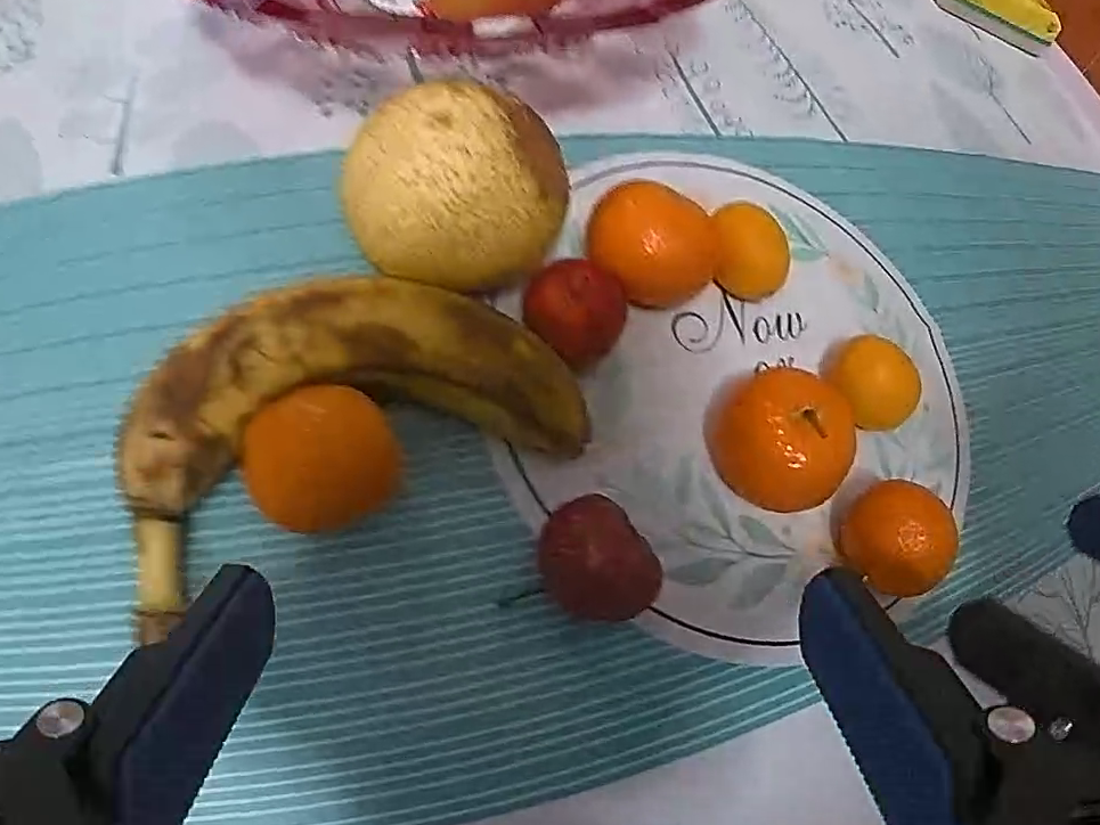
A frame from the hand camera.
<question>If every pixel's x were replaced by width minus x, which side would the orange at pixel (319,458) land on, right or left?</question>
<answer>right</answer>
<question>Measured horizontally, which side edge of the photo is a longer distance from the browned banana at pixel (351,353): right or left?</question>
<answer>right</answer>
